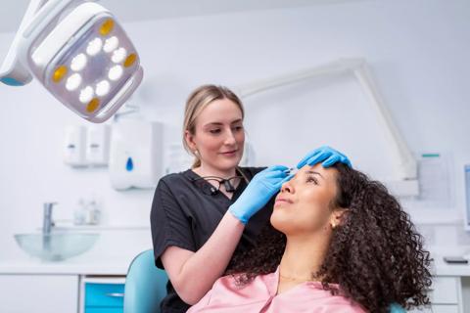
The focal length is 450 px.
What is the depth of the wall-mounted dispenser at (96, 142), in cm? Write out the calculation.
Opposite edges: (98, 124), (97, 166)
Physical span ~ 24.4 cm
Apparent span = sqrt((98 - 97)**2 + (166 - 124)**2) = 42 px
Distance from the camera = focal length * physical span / apparent span = 450 * 24.4 / 42 = 261.4 cm
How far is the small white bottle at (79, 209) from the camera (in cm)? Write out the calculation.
Opposite edges: (79, 198), (79, 225)
Physical span ~ 15.6 cm
Apparent span = 225 - 198 = 27 px
Distance from the camera = focal length * physical span / apparent span = 450 * 15.6 / 27 = 260.0 cm
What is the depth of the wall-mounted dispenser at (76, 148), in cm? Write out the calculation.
Opposite edges: (75, 125), (75, 167)
Physical span ~ 24.7 cm
Apparent span = 167 - 125 = 42 px
Distance from the camera = focal length * physical span / apparent span = 450 * 24.7 / 42 = 264.6 cm
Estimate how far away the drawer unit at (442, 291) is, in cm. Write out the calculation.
Opposite edges: (430, 292), (458, 292)
Physical span ~ 11.5 cm
Apparent span = 458 - 430 = 28 px
Distance from the camera = focal length * physical span / apparent span = 450 * 11.5 / 28 = 184.8 cm
